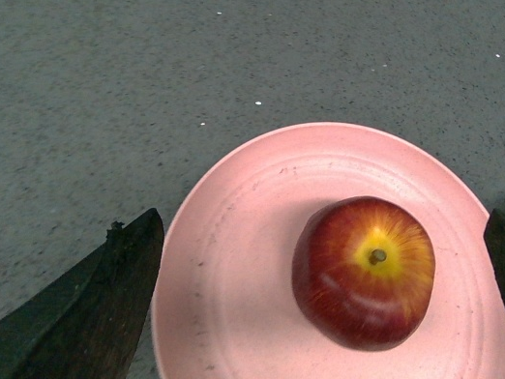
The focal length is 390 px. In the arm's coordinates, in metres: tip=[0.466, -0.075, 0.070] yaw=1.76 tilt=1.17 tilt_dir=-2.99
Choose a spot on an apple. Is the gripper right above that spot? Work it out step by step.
Apple: at (363, 275)
Spot straight below the gripper: (270, 342)
Gap right in the image: about 0.038 m
Gap up in the image: about 0.018 m
Image right, in the arm's axes = (cos(yaw), sin(yaw)) = (cos(1.76), sin(1.76)) = (-0.188, 0.982)
Image up, in the arm's axes = (-sin(yaw), cos(yaw)) = (-0.982, -0.188)
Move = gap right * image right + gap up * image up = 0.038 * (-0.188, 0.982) + 0.018 * (-0.982, -0.188) = (-0.025, 0.034) m
Goal = tip + move = (0.466, -0.075) + (-0.025, 0.034) = (0.441, -0.041) m
Distance to move = sqrt((-0.025)^2 + 0.034^2) = 0.042 m
Lined up (within 0.02 m)? 0.042 >= 0.02, so no
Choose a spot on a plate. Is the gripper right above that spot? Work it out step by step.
Plate: at (227, 318)
Spot straight below the gripper: (270, 342)
Gap right in the image: about -0.026 m
Gap up in the image: about 0.012 m
Image right, in the arm's axes = (cos(yaw), sin(yaw)) = (cos(1.76), sin(1.76)) = (-0.188, 0.982)
Image up, in the arm's axes = (-sin(yaw), cos(yaw)) = (-0.982, -0.188)
Move = gap right * image right + gap up * image up = -0.026 * (-0.188, 0.982) + 0.012 * (-0.982, -0.188) = (-0.007, -0.028) m
Goal = tip + move = (0.466, -0.075) + (-0.007, -0.028) = (0.459, -0.103) m
Distance to move = sqrt((-0.007)^2 + (-0.028)^2) = 0.029 m
Lined up (within 0.02 m)? 0.029 >= 0.02, so no
